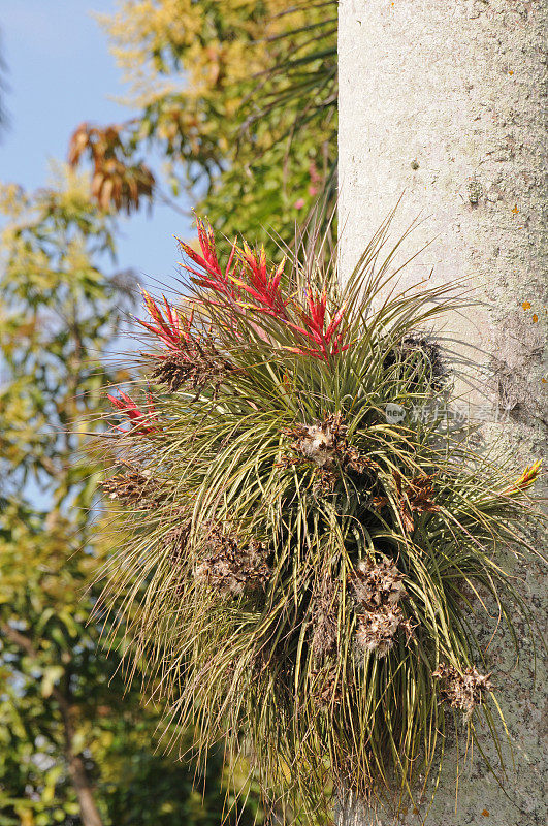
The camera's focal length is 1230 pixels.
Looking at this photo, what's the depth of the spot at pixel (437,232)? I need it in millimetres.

Around 1084 millimetres.

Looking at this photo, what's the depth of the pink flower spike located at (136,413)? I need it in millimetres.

Around 1182 millimetres.

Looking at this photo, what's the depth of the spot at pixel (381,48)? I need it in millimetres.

Around 1128 millimetres.

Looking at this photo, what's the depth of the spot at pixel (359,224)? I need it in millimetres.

Around 1145 millimetres.

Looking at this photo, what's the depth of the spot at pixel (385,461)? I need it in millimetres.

Around 1010 millimetres.

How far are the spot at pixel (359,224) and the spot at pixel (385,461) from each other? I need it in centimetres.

Around 25.3 centimetres.

